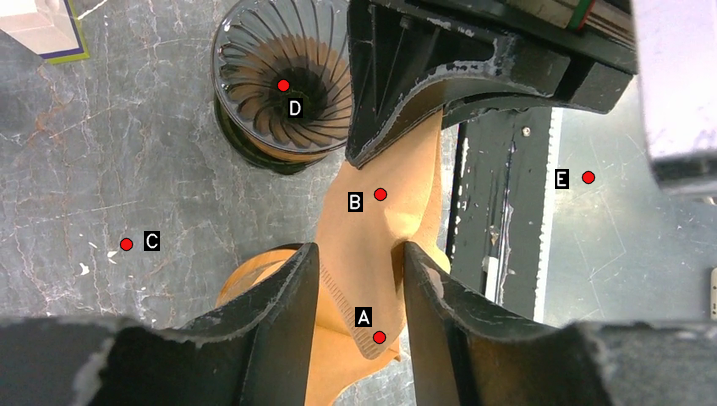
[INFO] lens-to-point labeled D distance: 29.2 cm.
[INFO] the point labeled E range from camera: 46.0 cm.
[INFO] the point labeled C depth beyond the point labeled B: 18.6 cm.
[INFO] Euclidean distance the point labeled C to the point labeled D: 20.9 cm.
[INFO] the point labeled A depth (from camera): 14.5 cm.
